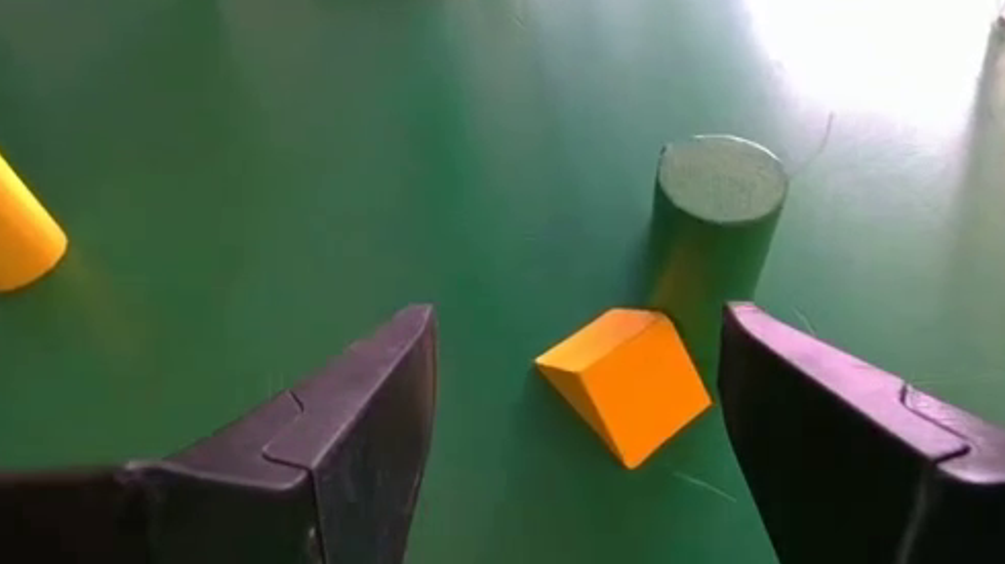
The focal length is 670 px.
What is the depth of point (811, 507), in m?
0.077
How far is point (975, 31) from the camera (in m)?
0.300
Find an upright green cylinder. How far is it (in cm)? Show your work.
Location: (718, 216)
Edges: (650, 243), (767, 253)
Apparent size = sqrt((767 - 650)**2 + (253 - 243)**2) = 117 px
Physical size ~ 2.7 cm
Depth = focal length * physical size / apparent size = 670 * 2.7 / 117 = 15.5 cm
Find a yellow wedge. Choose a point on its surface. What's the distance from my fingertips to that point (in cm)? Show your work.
Where the fingertips would meet: pixel (584, 335), depth ~ 10.9 cm
Yellow wedge: pixel (624, 384), depth ~ 17.1 cm
Forward = object depth - fingertip depth = 17.1 - 10.9 = 6.2 cm
Right of the fingertips ~ 1.6 cm
Down from the fingertips ~ 2.3 cm
Total distance = sqrt(forward**2 + right**2 + down**2) = sqrt(6.2**2 + 1.6**2 + 2.3**2) = 6.8 cm
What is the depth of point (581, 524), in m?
0.164
